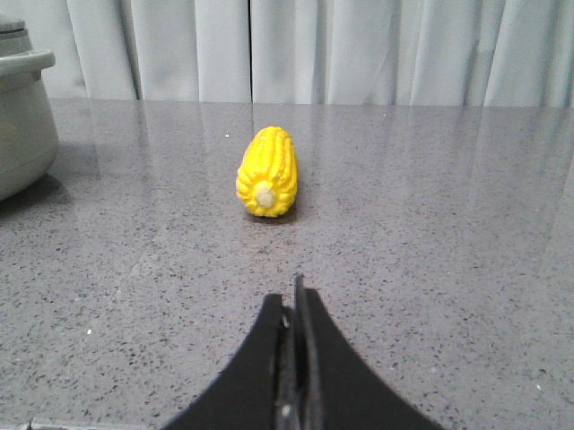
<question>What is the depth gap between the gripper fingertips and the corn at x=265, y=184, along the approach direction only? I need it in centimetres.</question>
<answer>22.0</answer>
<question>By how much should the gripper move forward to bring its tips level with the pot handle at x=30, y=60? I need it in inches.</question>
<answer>9.4</answer>
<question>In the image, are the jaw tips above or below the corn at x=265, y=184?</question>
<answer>below</answer>
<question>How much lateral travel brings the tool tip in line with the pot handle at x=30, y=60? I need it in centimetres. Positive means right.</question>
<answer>-18.9</answer>
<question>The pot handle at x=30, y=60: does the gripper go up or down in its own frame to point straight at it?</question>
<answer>up</answer>
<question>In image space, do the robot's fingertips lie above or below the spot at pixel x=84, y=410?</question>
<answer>above</answer>
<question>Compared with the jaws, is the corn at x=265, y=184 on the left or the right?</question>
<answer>left</answer>
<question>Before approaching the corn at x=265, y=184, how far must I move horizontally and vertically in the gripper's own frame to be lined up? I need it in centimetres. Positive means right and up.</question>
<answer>[-1.9, -3.2]</answer>
